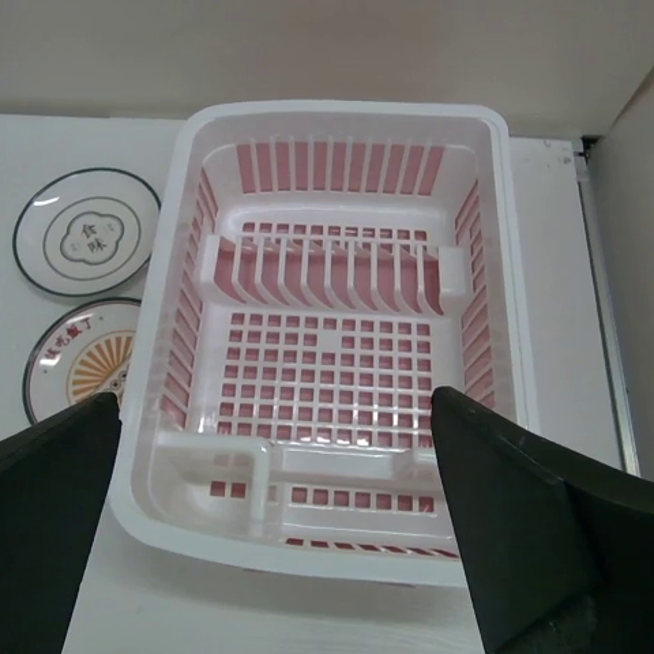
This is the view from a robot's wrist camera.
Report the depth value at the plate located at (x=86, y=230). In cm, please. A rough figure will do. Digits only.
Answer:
64
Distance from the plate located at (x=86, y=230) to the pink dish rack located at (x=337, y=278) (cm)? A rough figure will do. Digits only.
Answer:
31
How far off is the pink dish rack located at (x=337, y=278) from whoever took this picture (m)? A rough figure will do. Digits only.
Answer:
0.59
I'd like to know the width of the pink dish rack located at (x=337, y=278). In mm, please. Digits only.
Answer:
309
